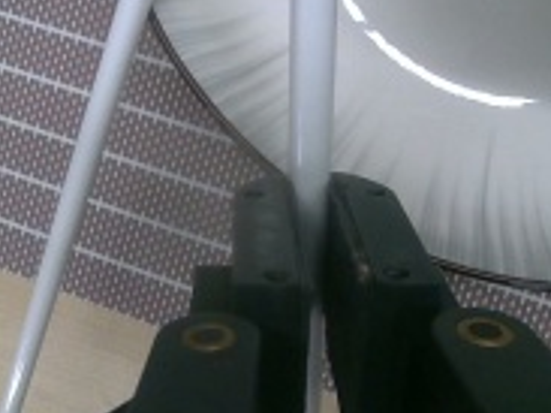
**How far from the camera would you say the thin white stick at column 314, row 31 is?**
about 88 mm

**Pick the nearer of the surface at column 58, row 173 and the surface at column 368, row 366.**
the surface at column 368, row 366

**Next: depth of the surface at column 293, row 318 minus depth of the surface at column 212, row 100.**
about -49 mm

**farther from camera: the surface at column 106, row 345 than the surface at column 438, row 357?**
yes

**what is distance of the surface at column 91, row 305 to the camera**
about 169 mm

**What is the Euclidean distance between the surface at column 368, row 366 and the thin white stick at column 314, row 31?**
about 44 mm

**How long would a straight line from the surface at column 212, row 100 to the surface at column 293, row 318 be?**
about 61 mm

